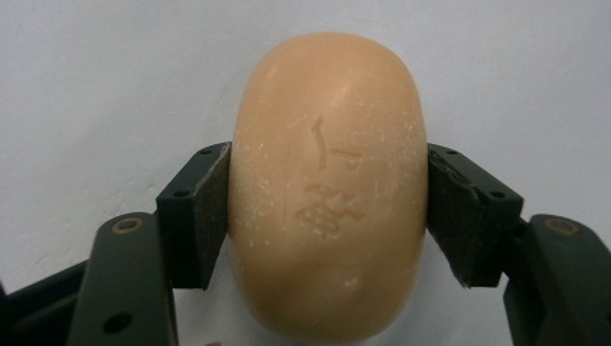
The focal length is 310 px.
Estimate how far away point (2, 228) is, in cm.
10.5
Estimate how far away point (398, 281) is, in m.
0.082
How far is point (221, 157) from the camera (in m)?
0.087
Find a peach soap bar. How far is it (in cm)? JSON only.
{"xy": [327, 169], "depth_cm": 7.6}
